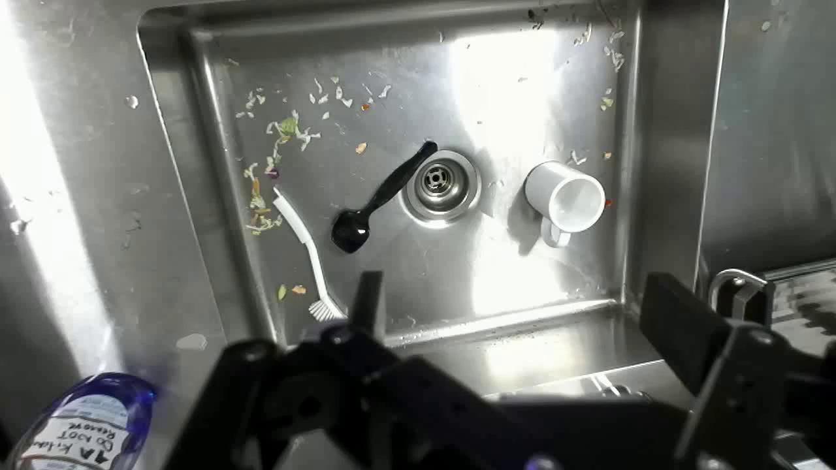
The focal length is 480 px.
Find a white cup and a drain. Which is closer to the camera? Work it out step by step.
White cup: pixel (564, 193), depth ≈ 69.2 cm
Drain: pixel (442, 190), depth ≈ 76.4 cm
Compare the depths: 69.2 < 76.4
Closer: white cup
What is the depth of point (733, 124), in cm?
60.3
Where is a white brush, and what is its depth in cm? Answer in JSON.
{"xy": [323, 309], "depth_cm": 77.7}
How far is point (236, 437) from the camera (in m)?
0.082
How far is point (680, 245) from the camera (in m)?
0.695
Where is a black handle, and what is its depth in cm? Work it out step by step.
Position in the image: (396, 180)
Edge pixels: (364, 213), (433, 142)
Size in the image = √((433 − 364)² + (213 − 142)²) = 99 px
Physical size ≈ 15.1 cm
Depth = focal length × physical size / size in the image = 480 × 15.1 / 99 = 73.2 cm
